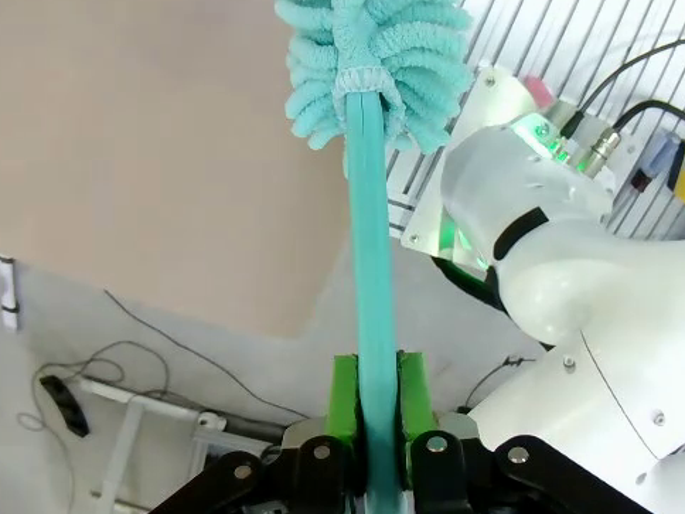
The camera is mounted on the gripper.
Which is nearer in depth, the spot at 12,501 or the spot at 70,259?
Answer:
spot at 70,259
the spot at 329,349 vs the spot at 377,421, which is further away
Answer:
spot at 329,349
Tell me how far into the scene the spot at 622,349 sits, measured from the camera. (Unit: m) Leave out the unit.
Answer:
0.275
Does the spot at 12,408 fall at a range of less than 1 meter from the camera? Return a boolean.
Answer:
False
